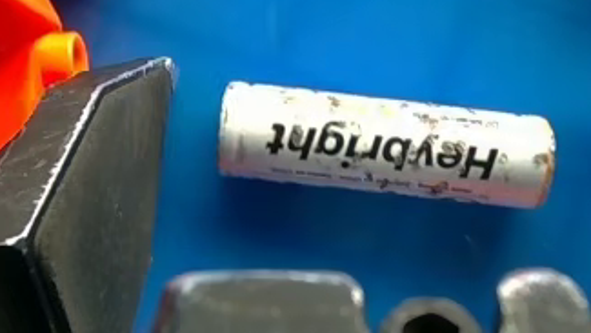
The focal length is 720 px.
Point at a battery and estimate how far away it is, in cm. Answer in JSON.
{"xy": [291, 135], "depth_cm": 10.5}
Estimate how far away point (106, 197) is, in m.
0.077
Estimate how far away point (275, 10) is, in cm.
12.2
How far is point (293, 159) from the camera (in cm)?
10.5
